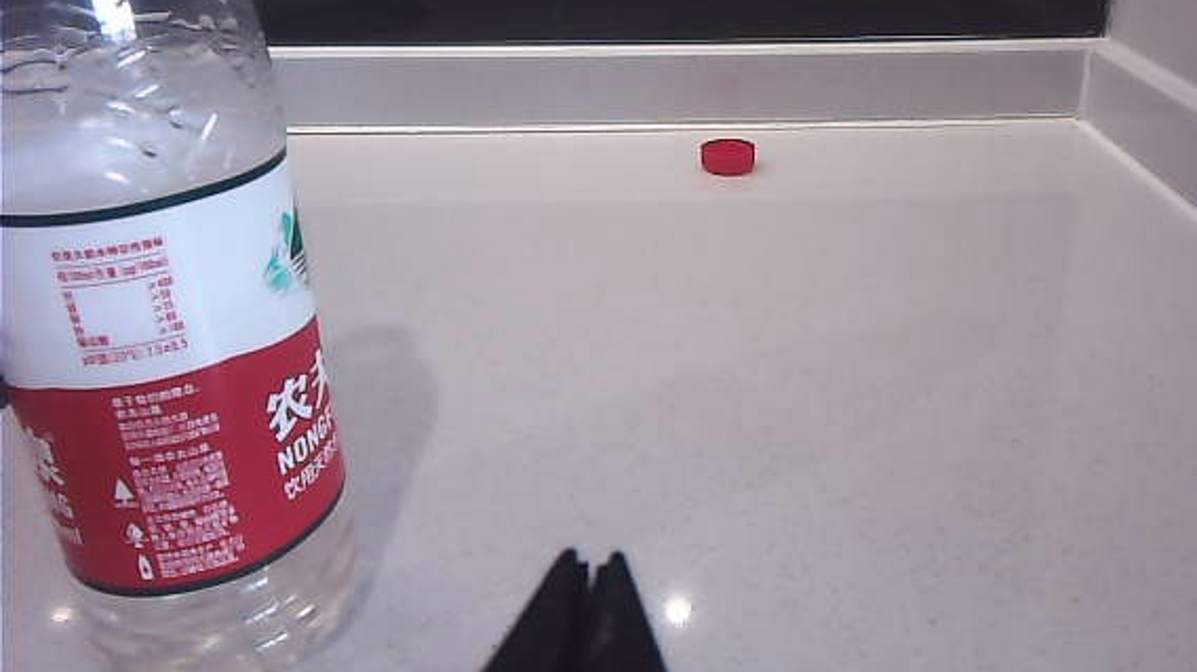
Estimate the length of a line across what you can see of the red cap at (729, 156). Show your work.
Physical span ≈ 3.3 cm
Edge pixels: (700, 156), (755, 156)
Span in the image = 755 - 700 = 55 px
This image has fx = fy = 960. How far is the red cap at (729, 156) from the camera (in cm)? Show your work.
Distance = focal length × physical span / span in the image = 960 × 3.3 / 55 = 57.6 cm
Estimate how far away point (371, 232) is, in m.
0.50
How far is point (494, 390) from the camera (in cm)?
36.0
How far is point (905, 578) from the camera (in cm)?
26.9
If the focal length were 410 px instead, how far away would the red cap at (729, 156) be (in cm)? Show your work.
Distance = focal length × physical span / span in the image = 410 × 3.3 / 55 = 24.6 cm
